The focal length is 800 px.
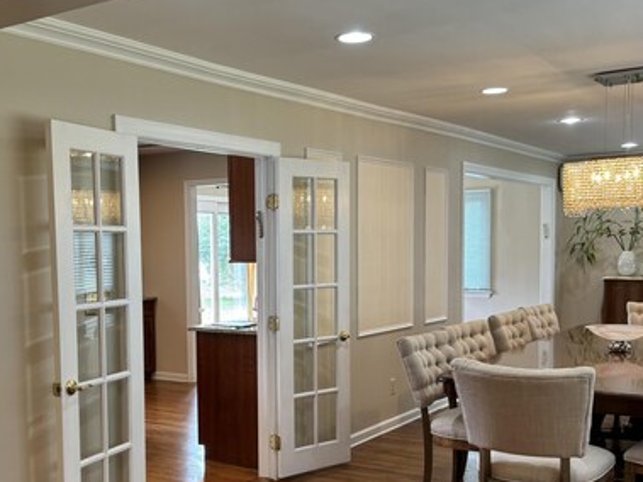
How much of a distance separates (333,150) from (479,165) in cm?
242

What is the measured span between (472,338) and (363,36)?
206 centimetres

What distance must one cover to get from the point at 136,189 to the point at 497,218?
255 inches

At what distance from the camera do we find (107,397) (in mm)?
3511

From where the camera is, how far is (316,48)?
4035mm

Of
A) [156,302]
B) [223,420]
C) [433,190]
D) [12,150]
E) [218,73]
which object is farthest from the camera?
[156,302]

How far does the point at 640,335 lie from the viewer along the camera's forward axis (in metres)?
5.65

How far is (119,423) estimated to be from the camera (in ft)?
11.8

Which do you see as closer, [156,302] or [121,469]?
[121,469]

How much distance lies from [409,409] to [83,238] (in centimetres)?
375

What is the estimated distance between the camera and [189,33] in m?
3.67

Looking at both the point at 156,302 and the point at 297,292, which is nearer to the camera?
the point at 297,292

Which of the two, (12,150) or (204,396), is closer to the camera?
(12,150)

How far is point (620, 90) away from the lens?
5.38 m

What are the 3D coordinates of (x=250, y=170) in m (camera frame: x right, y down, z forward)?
(-0.46, -0.45, 5.16)

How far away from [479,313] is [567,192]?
439 cm

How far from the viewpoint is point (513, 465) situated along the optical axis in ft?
11.5

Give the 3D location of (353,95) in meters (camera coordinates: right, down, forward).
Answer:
(0.20, -0.94, 5.35)

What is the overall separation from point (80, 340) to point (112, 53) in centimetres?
135

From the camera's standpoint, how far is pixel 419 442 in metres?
5.71

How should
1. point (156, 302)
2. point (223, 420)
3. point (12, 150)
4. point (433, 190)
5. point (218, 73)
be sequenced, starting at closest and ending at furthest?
point (12, 150)
point (218, 73)
point (223, 420)
point (433, 190)
point (156, 302)

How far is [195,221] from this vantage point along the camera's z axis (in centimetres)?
853

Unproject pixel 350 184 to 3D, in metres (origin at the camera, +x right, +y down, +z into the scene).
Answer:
(0.19, -0.38, 5.55)
